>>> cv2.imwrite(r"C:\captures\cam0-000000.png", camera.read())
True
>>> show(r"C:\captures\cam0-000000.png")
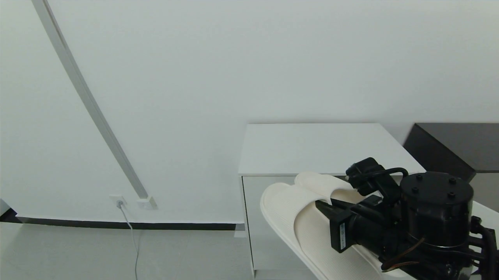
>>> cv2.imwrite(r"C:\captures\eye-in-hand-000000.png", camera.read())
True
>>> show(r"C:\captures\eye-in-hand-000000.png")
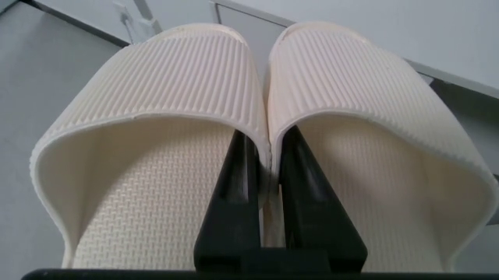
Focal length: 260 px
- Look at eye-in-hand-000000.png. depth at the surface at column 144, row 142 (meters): 0.168
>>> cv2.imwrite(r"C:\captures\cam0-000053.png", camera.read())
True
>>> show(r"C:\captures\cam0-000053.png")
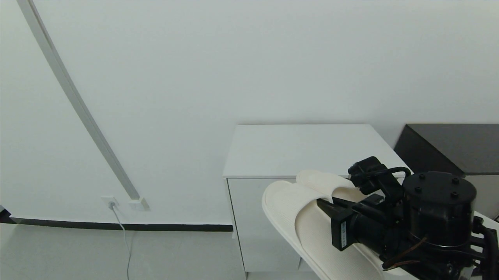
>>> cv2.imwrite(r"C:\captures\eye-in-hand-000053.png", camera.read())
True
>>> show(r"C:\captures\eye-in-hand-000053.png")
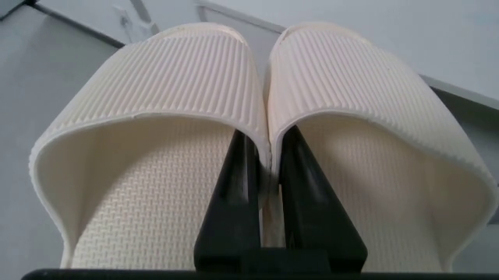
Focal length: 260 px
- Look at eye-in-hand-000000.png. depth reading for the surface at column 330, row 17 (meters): 0.356
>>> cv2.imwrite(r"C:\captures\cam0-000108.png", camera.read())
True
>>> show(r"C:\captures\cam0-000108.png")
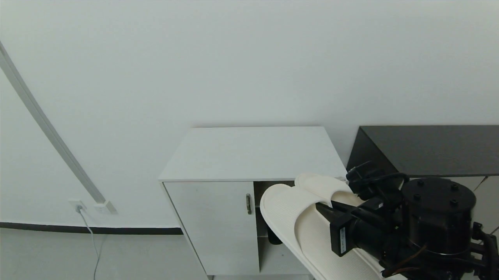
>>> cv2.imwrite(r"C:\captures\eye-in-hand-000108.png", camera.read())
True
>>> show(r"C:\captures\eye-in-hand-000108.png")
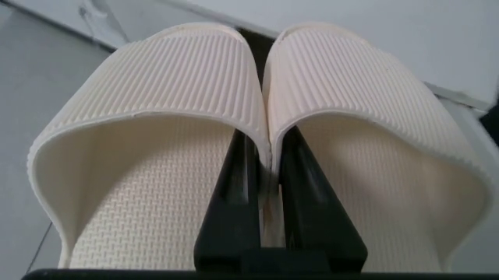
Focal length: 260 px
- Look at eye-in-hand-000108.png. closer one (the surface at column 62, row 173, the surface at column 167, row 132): surface at column 62, row 173
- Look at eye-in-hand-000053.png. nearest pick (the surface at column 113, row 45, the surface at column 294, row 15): surface at column 294, row 15
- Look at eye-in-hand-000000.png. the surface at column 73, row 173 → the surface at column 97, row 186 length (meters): 0.018
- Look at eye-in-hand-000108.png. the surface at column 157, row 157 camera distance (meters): 0.171
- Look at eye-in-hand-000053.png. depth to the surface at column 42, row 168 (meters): 0.130
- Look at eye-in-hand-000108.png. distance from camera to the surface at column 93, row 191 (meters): 0.158
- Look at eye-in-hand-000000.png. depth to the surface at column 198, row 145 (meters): 0.182
